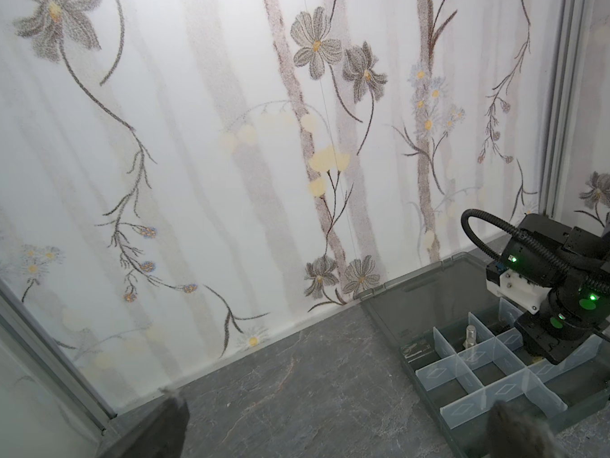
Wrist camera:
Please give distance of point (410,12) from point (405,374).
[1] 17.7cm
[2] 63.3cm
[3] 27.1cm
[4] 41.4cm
[2]
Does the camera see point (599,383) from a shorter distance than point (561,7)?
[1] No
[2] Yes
[2]
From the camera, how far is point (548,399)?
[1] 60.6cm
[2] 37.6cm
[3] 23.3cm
[2]
